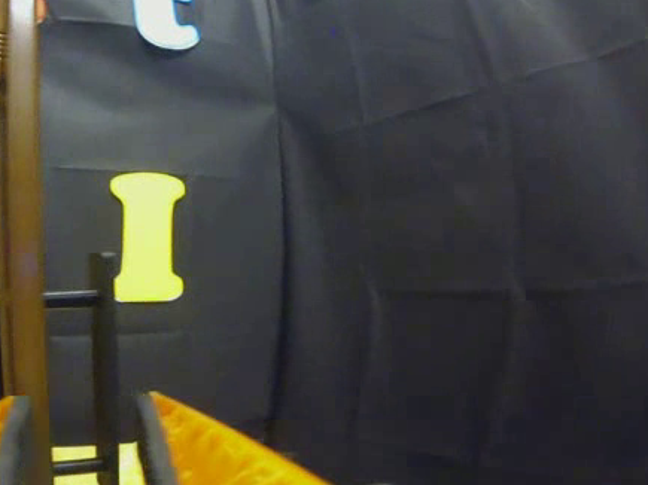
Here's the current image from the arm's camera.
i need the depth for the spot at pixel (248, 322)
Give it in cm. Return JSON. -> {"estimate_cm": 115.7}
i need the depth for the spot at pixel (359, 241)
Give it in cm. Return JSON. -> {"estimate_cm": 103.1}
i need the depth for the spot at pixel (324, 121)
Give it in cm. Return JSON. -> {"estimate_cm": 109.8}
i need the depth for the spot at pixel (464, 66)
Give it in cm. Return JSON. -> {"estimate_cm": 81.0}
i need the depth for the spot at pixel (437, 359)
Give it in cm. Return JSON. -> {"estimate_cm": 87.5}
